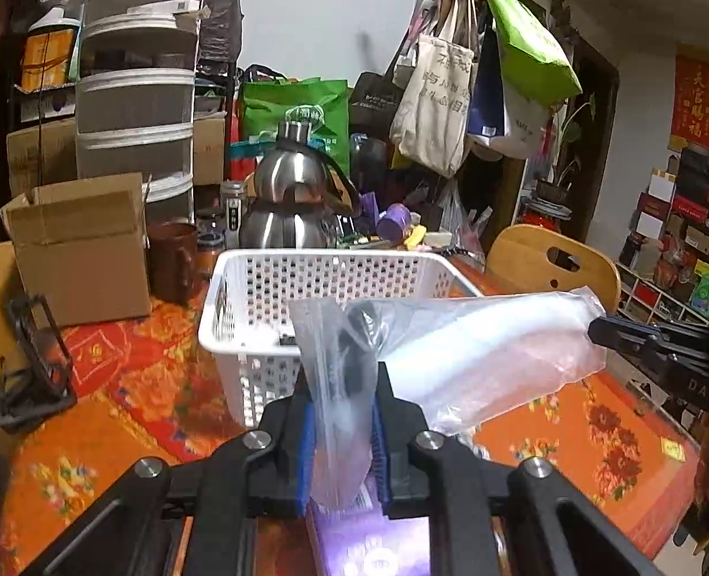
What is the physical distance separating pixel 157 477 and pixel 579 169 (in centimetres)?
272.7

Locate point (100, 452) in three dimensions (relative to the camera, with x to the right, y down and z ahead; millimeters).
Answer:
(-261, 174, 269)

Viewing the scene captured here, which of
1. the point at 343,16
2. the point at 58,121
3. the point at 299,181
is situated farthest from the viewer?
the point at 343,16

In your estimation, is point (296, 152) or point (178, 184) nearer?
point (296, 152)

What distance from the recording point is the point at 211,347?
27.0 centimetres

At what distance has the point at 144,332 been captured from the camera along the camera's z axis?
45.4 centimetres

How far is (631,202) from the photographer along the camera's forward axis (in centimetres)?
240.4

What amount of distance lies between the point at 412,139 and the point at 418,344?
3.074 ft

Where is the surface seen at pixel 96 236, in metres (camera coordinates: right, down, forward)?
(-0.353, -0.069, 0.389)

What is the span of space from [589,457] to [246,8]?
67.50 inches

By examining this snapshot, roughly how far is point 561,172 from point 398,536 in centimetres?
253.7

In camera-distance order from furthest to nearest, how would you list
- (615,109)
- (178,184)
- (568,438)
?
(615,109) > (178,184) > (568,438)

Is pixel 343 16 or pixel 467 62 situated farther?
pixel 343 16

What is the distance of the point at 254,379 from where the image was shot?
297mm

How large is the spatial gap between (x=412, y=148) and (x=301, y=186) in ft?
1.899

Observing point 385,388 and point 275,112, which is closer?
point 385,388

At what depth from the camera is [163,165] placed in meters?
0.533

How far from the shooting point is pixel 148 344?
17.07 inches

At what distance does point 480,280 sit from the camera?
0.765 metres

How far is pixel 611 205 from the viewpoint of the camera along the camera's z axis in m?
2.635

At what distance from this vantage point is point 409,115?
0.932m

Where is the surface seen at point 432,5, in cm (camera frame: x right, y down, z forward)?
(26.1, -89.3, 84.4)

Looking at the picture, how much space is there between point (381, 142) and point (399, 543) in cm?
133.4
